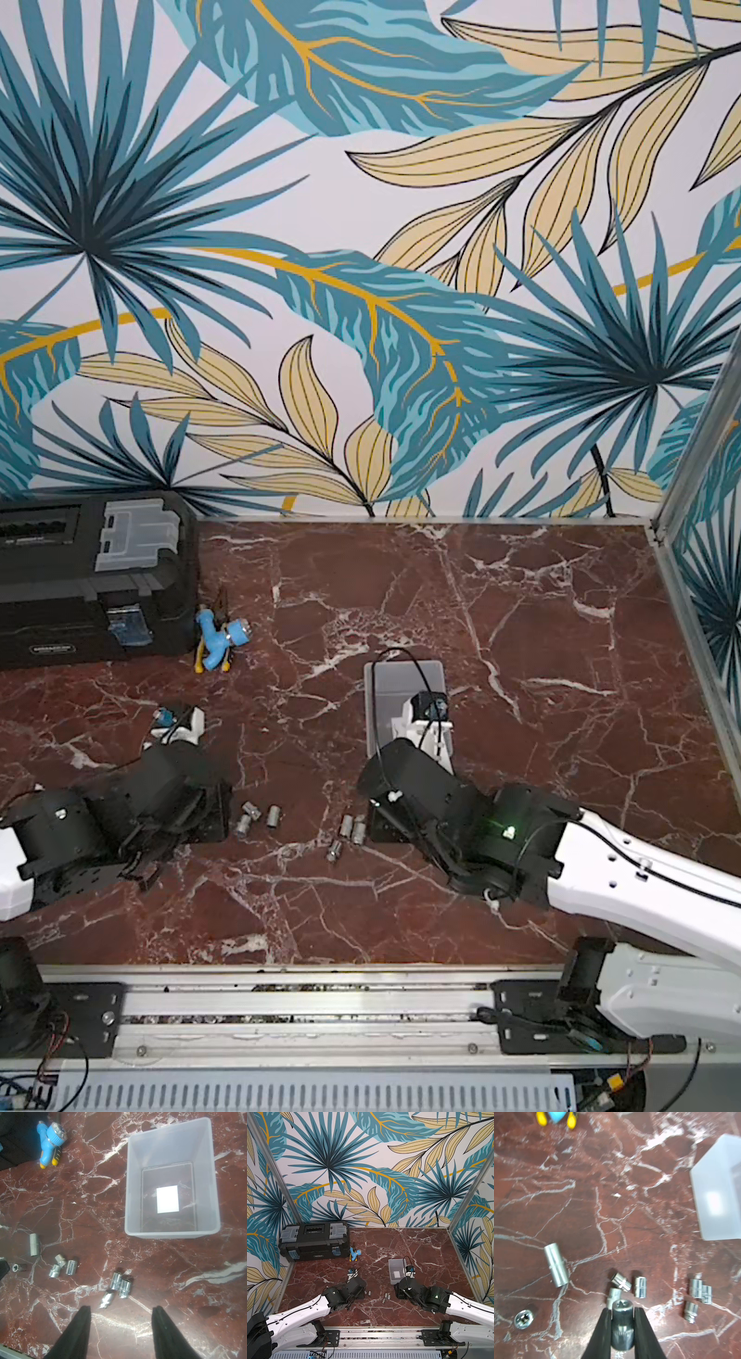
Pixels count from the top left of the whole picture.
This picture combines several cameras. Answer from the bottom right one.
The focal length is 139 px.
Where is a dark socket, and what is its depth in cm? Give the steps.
Position in the image: (622, 1327)
Endpoints: (611, 1324), (633, 1325)
Size in the image = √((633 - 611)² + (1325 - 1324)²) = 22 px
Real size ≈ 1.2 cm
Depth = focal length × real size / size in the image = 139 × 1.2 / 22 = 7.6 cm
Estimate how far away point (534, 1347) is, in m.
0.156
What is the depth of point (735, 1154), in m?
0.239
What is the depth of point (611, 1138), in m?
0.231
